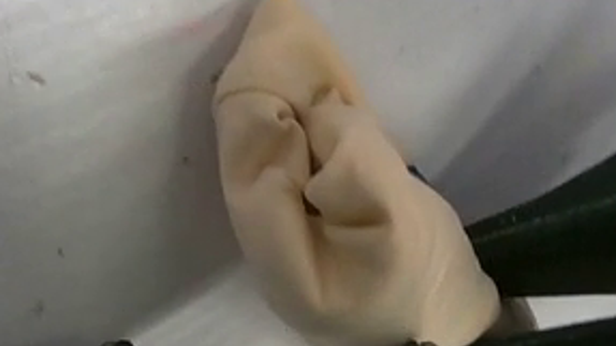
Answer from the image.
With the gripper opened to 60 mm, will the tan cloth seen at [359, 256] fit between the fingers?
Yes.
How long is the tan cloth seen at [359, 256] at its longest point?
5.6 cm.
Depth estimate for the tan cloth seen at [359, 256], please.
13.4 cm.
